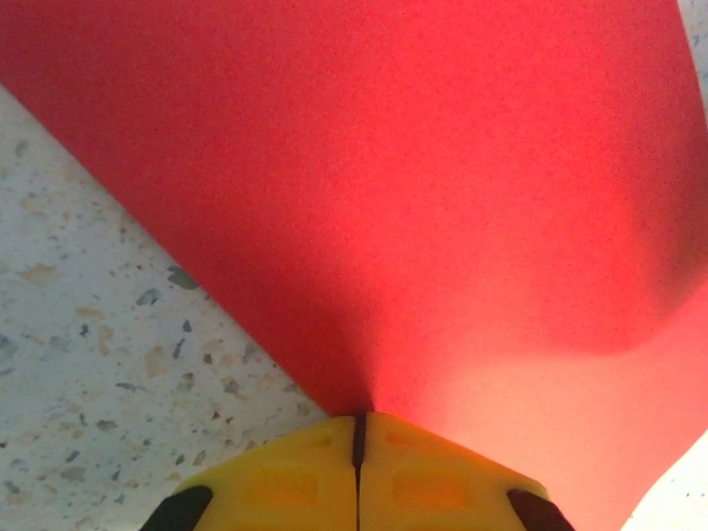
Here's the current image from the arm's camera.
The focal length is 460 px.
the sheet at (387, 189) depth from viewpoint (millimeters)	79
point (691, 502) or point (254, 276) farther away	point (691, 502)
the table at (70, 341) camera distance (millimeters)	68
farther one between point (242, 415) and point (671, 215)	point (671, 215)
